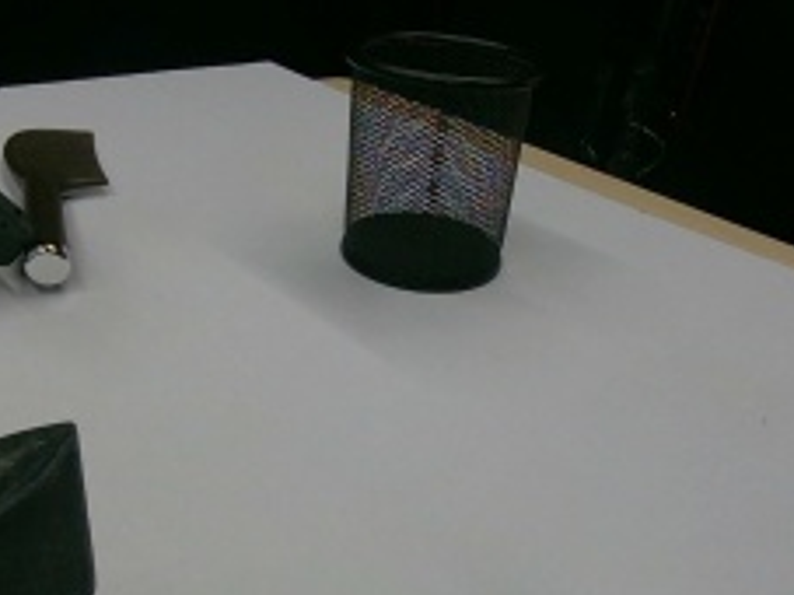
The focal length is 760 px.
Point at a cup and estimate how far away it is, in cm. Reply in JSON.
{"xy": [442, 85], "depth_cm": 30.5}
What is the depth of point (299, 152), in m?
0.506
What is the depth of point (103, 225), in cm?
39.2
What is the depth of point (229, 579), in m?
0.214
